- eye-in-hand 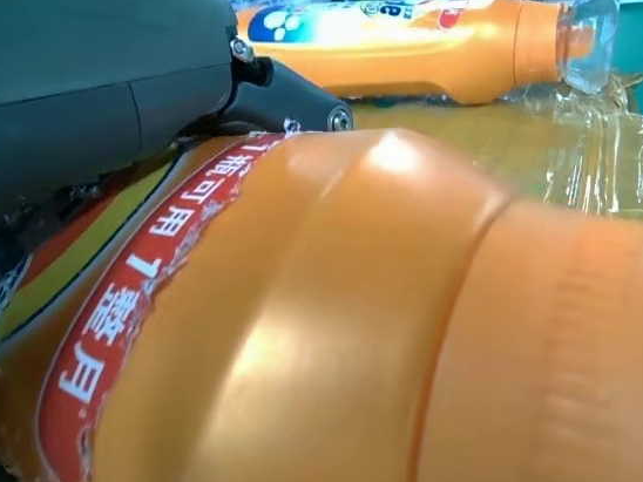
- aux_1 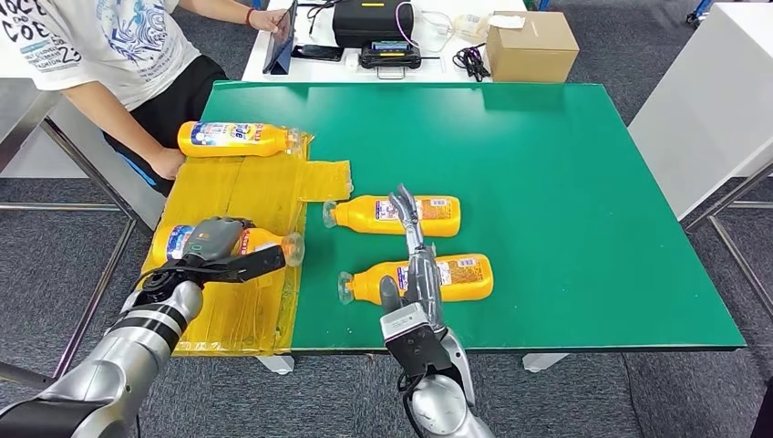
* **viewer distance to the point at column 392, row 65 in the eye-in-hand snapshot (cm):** 39.0
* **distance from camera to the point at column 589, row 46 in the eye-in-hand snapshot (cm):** 35.2
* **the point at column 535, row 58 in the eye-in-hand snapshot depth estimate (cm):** 35.8
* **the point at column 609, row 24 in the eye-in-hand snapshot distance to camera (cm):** 35.2
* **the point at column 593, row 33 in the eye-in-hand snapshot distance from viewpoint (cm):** 35.0
